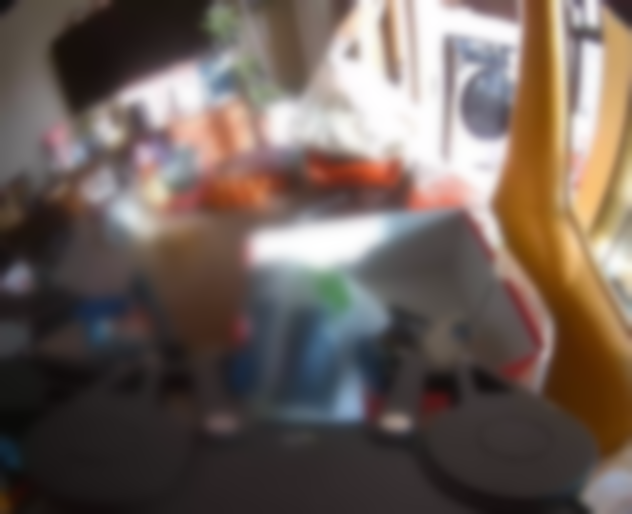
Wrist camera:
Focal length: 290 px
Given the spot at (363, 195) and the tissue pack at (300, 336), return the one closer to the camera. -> tissue pack at (300, 336)
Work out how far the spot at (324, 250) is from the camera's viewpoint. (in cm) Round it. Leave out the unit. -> 38
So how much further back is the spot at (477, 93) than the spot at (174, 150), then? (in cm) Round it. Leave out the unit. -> 59
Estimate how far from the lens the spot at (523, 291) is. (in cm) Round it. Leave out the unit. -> 35
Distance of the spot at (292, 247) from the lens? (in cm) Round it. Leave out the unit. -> 37
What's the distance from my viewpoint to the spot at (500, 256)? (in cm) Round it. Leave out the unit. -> 41
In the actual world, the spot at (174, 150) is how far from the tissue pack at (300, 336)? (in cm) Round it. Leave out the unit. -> 72
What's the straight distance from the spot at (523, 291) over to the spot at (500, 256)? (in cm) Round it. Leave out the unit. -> 8
